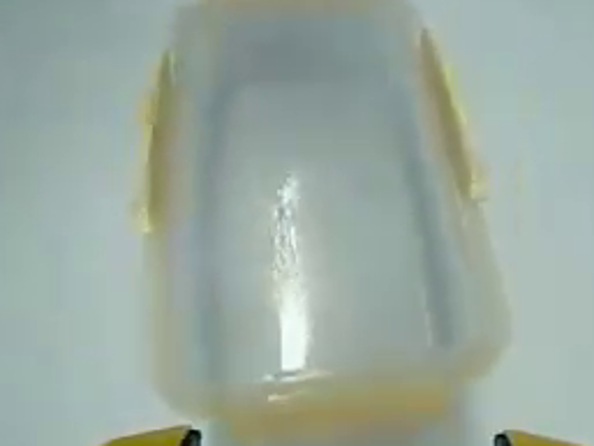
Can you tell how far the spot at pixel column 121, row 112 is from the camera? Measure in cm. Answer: 27cm
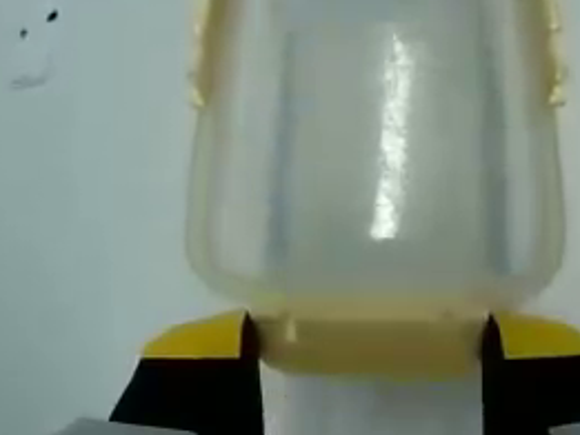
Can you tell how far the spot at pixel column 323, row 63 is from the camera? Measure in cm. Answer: 22cm
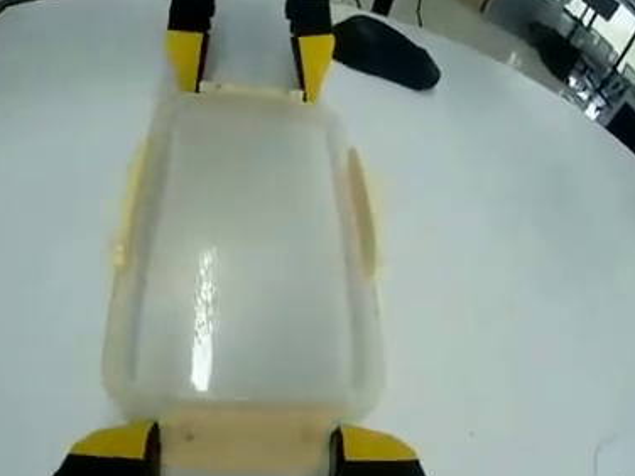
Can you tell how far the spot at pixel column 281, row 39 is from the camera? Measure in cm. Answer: 27cm
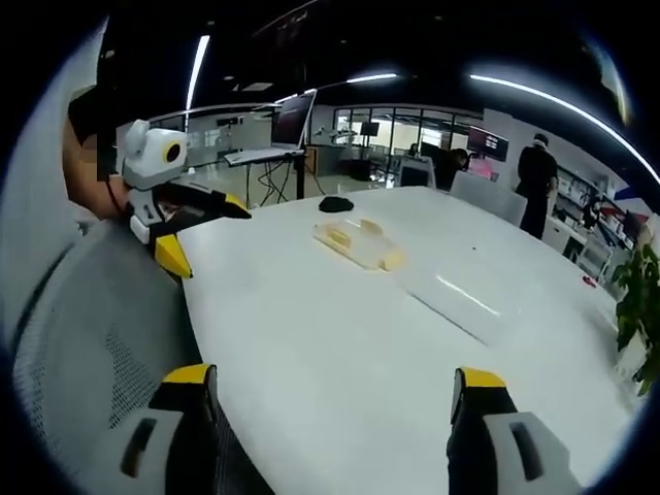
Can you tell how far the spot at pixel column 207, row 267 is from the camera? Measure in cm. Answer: 34cm
